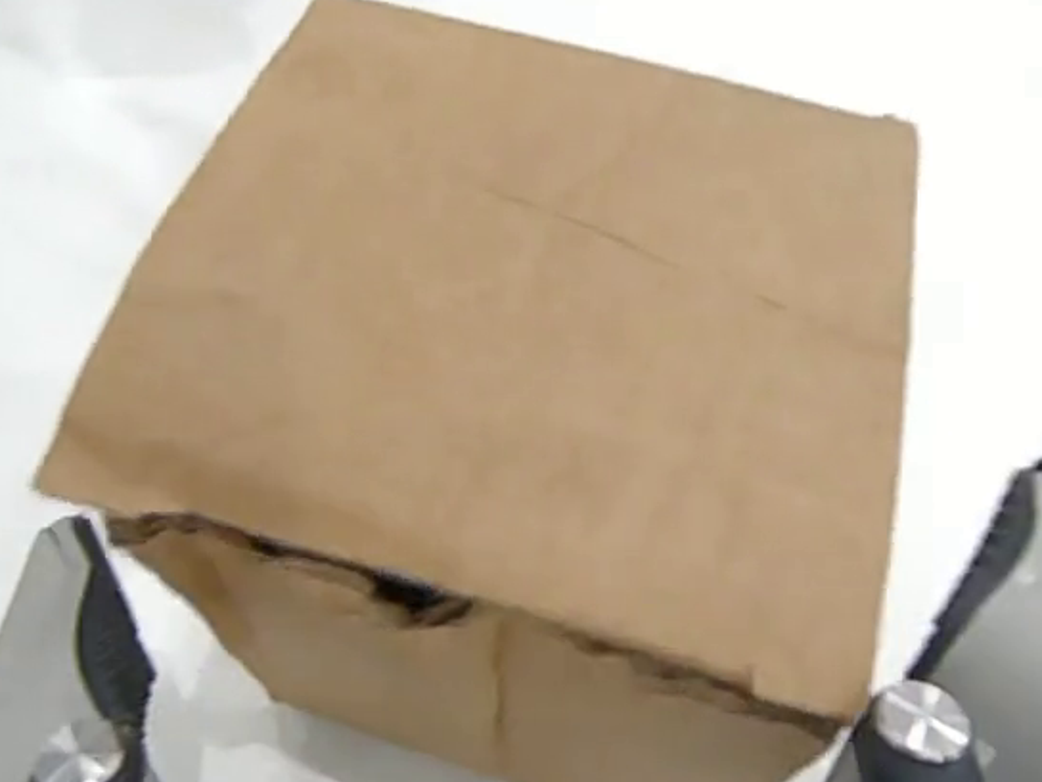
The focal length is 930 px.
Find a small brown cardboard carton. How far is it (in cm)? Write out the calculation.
Pixel: (531, 284)
Edge pixels: (139, 261), (888, 515)
Apparent span = sqrt((888 - 139)^2 + (515 - 261)^2) = 791 px
Physical span: about 7.7 cm
Distance = focal length * physical span / apparent span = 930 * 7.7 / 791 = 9.1 cm
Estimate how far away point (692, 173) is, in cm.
10.3
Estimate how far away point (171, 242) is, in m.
0.093
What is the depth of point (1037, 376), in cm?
21.0
